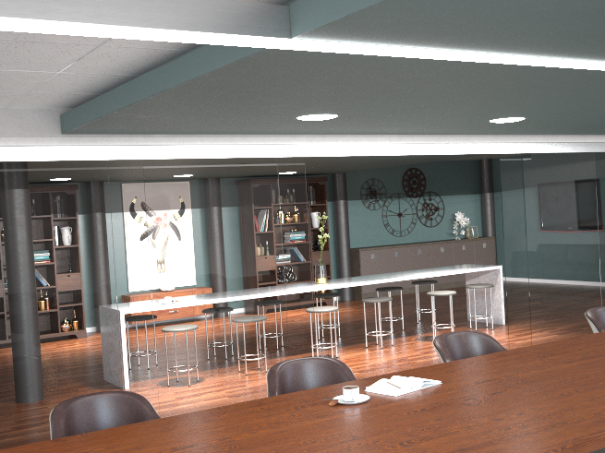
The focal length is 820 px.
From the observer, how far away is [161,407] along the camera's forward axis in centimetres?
560

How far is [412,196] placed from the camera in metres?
14.1

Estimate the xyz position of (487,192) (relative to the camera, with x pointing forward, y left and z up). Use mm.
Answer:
(14714, -3346, 618)

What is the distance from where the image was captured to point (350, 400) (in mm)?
3175

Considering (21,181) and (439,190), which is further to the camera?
(439,190)

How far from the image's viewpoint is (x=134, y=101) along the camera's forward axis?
158 inches

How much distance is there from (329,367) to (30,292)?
2.25 meters

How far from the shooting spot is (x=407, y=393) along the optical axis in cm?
328

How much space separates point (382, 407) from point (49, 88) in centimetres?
253

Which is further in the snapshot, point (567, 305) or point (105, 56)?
point (567, 305)

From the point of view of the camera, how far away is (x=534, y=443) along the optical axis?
250 centimetres

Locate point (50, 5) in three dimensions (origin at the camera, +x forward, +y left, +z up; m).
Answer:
(2.31, 0.70, 0.61)

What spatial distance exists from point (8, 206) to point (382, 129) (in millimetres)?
2620

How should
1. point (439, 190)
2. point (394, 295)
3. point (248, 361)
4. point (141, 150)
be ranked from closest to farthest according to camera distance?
1. point (141, 150)
2. point (248, 361)
3. point (394, 295)
4. point (439, 190)

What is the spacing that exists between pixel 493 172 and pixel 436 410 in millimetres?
12324

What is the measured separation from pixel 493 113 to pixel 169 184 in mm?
2232

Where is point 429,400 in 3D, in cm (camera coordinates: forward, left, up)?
(313, -49, -67)

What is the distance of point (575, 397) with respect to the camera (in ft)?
9.95

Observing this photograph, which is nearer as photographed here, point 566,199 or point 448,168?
point 566,199

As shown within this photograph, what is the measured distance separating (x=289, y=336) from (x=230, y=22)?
384 cm

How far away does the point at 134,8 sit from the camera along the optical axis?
2.43 metres

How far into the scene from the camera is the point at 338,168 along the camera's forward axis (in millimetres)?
11273

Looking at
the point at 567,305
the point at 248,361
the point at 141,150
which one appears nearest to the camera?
the point at 141,150
